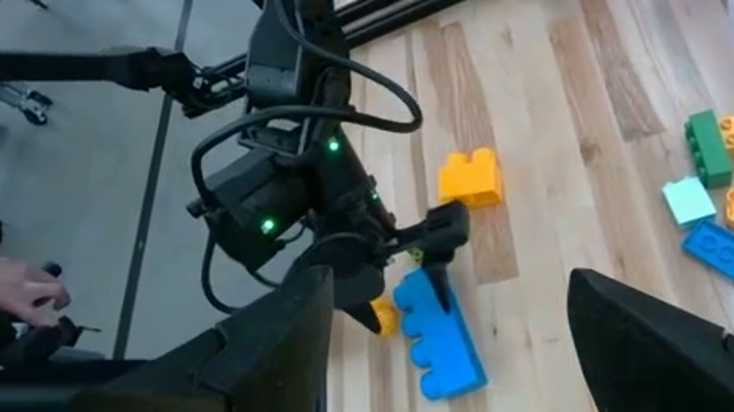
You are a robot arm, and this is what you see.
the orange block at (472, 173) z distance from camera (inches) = 21.9
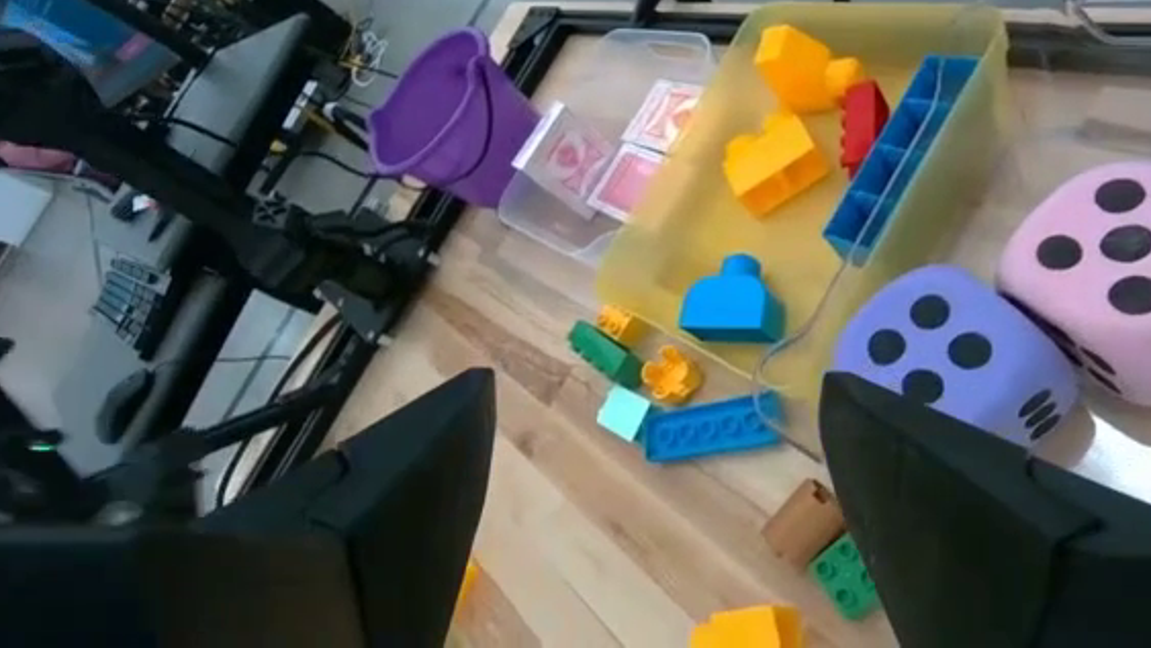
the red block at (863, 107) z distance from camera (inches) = 17.2
